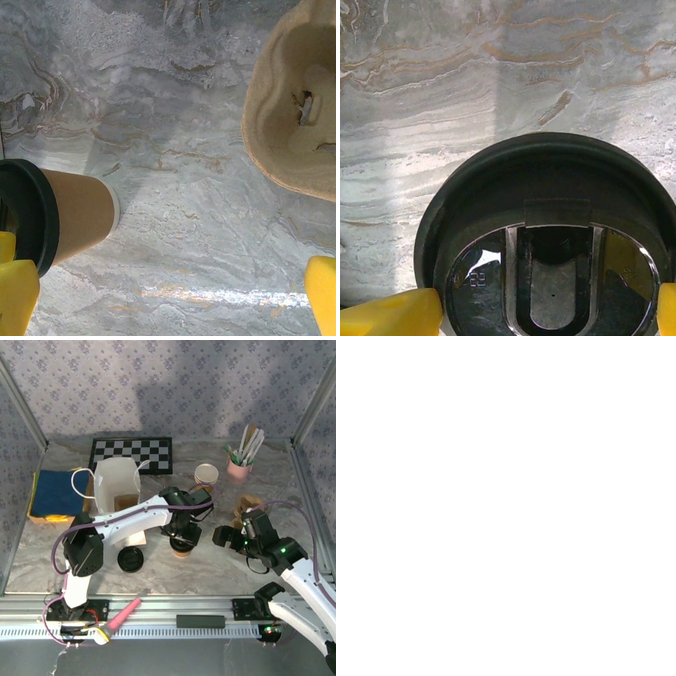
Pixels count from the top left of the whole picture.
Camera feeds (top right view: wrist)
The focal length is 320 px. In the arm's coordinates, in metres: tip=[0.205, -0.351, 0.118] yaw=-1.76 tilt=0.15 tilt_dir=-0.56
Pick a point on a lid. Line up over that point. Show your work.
Lid: at (549, 257)
Spot straight below the gripper: (545, 303)
Error right in the image: about 0.001 m
Error up in the image: about 0.015 m
Image right, in the arm's axes = (cos(yaw), sin(yaw)) = (cos(-1.76), sin(-1.76)) = (-0.188, -0.982)
Image up, in the arm's axes = (-sin(yaw), cos(yaw)) = (0.982, -0.188)
Move = error right * image right + error up * image up = 0.001 * (-0.188, -0.982) + 0.015 * (0.982, -0.188) = (0.015, -0.004) m
Target = tip + move = (0.205, -0.351) + (0.015, -0.004) = (0.220, -0.355) m
Length of the move = sqrt(0.015^2 + (-0.004)^2) = 0.016 m
Lined up to begin with (within 0.02 m)? 0.016 < 0.02, so yes
